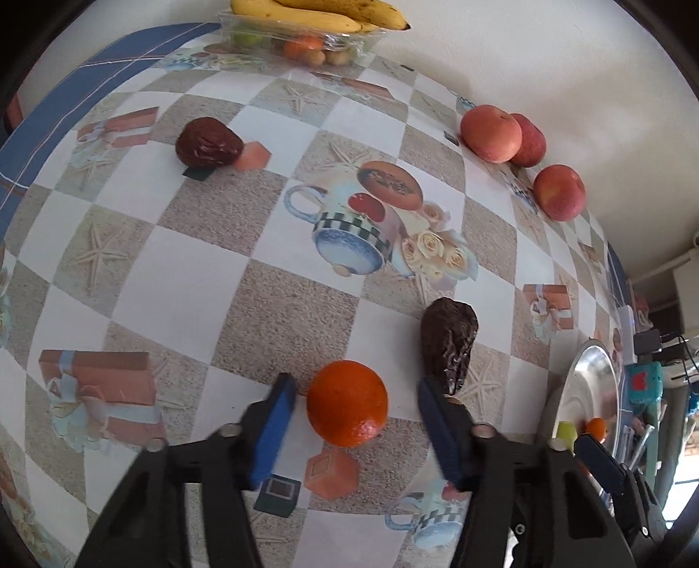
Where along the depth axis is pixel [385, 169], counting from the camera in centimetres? 18.3 centimeters
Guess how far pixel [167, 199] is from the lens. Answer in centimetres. 12.6 centimeters
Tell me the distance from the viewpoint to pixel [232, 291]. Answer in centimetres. 12.9 centimeters
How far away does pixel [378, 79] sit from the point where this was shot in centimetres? 23.5 centimeters
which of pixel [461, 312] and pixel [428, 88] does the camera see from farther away pixel [428, 88]
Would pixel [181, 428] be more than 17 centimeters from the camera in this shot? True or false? false
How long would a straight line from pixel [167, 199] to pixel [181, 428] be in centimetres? 13.2 centimeters
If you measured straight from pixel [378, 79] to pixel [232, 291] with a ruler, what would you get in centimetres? 30.1 centimeters
